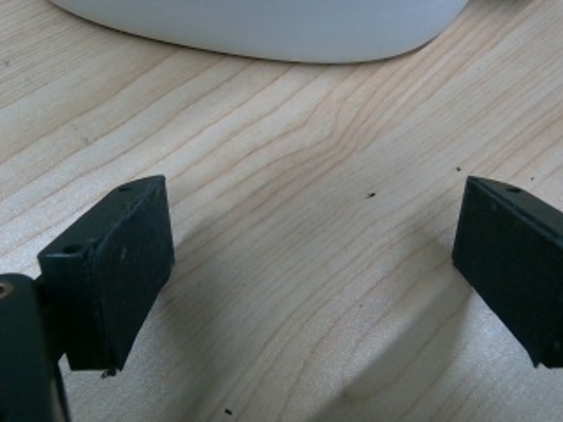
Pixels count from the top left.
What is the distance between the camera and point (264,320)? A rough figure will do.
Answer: 0.10m
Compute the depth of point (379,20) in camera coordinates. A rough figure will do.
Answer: 0.11m
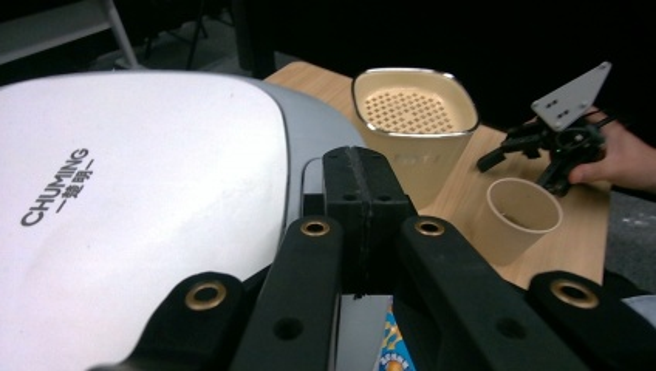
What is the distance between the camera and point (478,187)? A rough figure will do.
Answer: 0.48m
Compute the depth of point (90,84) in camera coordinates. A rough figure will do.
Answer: 0.17m
